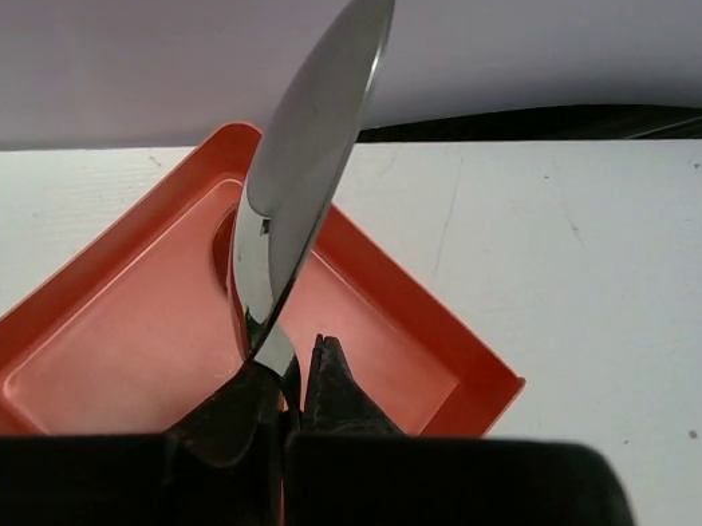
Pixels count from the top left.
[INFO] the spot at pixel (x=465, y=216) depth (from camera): 35.2 centimeters
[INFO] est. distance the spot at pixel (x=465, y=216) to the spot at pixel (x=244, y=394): 27.8 centimeters
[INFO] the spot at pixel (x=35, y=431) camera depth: 24.7 centimeters
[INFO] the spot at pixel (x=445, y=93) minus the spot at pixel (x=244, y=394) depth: 25.0 centimeters
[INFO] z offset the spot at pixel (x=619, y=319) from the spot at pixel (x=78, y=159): 7.8 centimeters
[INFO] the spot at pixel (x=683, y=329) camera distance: 38.1 centimeters
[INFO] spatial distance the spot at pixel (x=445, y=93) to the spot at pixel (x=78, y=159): 22.7 centimeters
